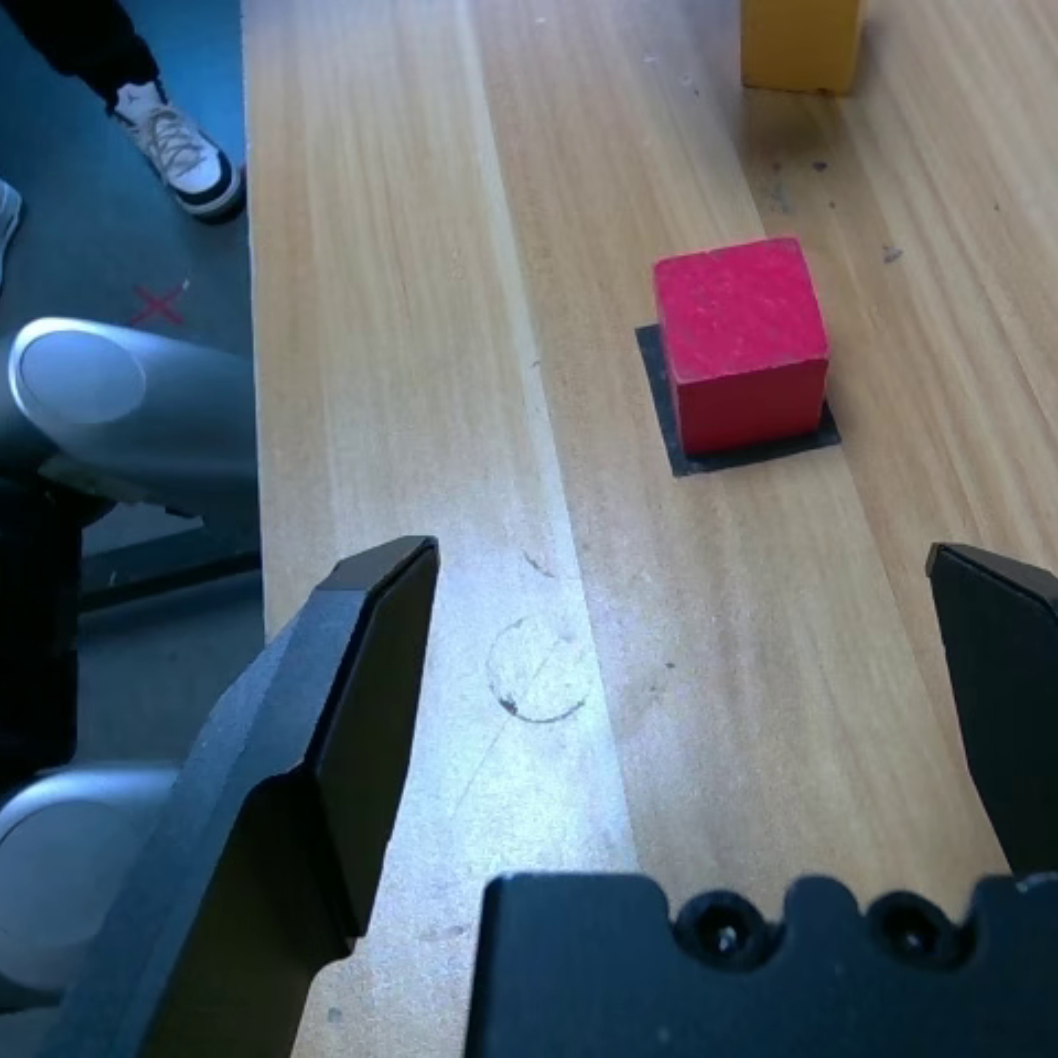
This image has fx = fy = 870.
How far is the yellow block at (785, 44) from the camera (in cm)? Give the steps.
True size ≈ 3.8 cm
Edges: (744, 43), (859, 47)
Size in the image = √((859 − 744)² + (47 − 43)²) = 115 px
Depth = focal length × true size / size in the image = 870 × 3.8 / 115 = 28.7 cm
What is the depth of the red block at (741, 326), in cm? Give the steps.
True size ≈ 5.3 cm
Edges: (727, 247), (762, 440)
Size in the image = √((762 − 727)² + (440 − 247)²) = 196 px
Depth = focal length × true size / size in the image = 870 × 5.3 / 196 = 23.5 cm
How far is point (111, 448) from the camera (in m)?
0.433
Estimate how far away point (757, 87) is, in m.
0.304
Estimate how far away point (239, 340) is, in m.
1.361
